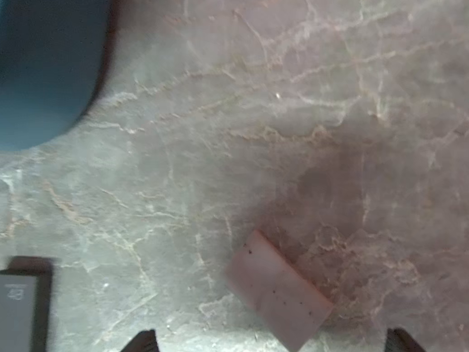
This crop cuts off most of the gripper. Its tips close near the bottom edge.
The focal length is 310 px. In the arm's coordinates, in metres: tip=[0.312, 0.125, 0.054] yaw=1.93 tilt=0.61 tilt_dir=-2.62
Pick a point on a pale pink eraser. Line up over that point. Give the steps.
Pale pink eraser: pixel (285, 300)
Where the gripper would land: (281, 313)
Offset right in the image: about 0.001 m
Offset up in the image: about 0.006 m
Image right, in the arm's axes = (cos(yaw), sin(yaw)) = (cos(1.93), sin(1.93)) = (-0.352, 0.936)
Image up, in the arm's axes = (-sin(yaw), cos(yaw)) = (-0.936, -0.352)
Move = offset right * image right + offset up * image up = 0.001 * (-0.352, 0.936) + 0.006 * (-0.936, -0.352) = (-0.006, -0.001) m
New position = tip + move = (0.312, 0.125) + (-0.006, -0.001) = (0.306, 0.124) m
Length of the move = sqrt((-0.006)^2 + (-0.001)^2) = 0.006 m
Already lined up (within 0.02 m)? 0.006 < 0.02, so yes
